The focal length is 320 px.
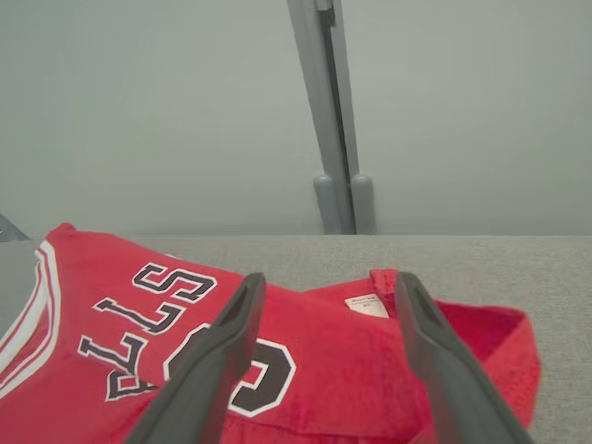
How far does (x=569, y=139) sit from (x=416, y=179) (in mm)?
221

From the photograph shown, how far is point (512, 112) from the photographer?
17.06 inches

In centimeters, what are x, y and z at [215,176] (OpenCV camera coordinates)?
(-15.7, -8.7, 66.0)

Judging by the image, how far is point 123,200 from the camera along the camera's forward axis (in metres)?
0.775

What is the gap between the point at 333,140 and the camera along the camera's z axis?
0.553 meters

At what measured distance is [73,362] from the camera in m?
0.244

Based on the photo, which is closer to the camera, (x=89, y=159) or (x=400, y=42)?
(x=400, y=42)

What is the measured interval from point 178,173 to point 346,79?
383mm

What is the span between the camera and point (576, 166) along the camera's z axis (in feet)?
1.492

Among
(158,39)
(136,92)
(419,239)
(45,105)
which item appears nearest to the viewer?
(419,239)

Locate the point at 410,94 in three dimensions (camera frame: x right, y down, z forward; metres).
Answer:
(0.161, -0.179, 0.460)

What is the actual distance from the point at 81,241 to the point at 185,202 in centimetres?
43.3

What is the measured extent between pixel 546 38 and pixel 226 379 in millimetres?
499

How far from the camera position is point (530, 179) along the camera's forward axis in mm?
490

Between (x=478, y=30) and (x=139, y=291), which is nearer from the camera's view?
(x=139, y=291)

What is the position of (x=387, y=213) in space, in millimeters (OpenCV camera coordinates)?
(175, -17, 615)

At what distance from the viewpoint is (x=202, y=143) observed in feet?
2.003

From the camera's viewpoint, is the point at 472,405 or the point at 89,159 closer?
the point at 472,405

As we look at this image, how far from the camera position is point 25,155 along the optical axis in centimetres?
74.1

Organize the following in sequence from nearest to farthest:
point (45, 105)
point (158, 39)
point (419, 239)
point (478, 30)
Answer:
1. point (419, 239)
2. point (478, 30)
3. point (158, 39)
4. point (45, 105)

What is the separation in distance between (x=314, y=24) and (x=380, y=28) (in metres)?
0.086

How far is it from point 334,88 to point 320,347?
426 millimetres

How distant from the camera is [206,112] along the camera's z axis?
0.567m
